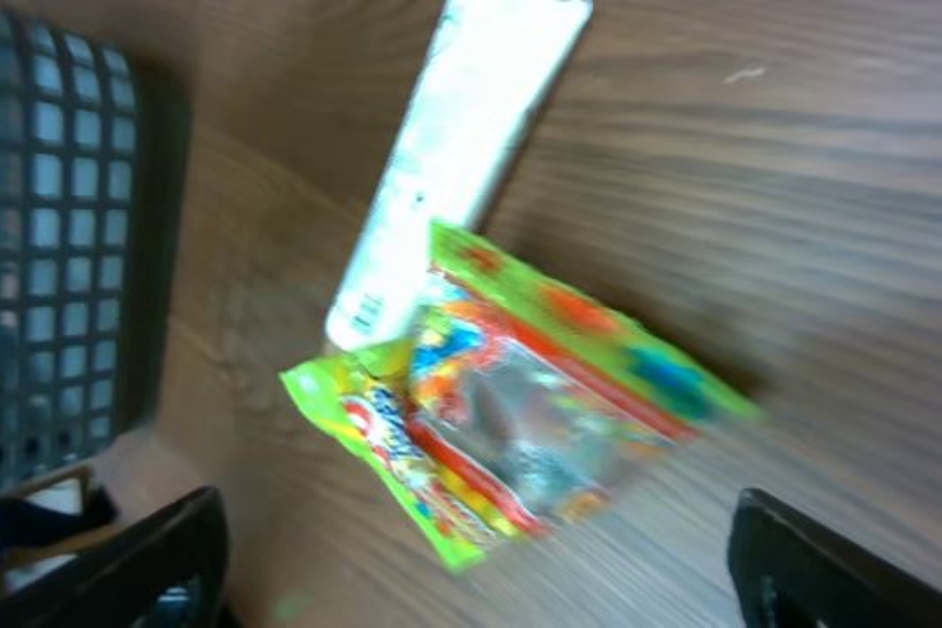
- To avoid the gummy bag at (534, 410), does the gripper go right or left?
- Left
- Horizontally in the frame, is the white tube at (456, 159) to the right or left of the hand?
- Left
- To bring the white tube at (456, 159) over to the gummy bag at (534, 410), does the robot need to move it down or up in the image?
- Down
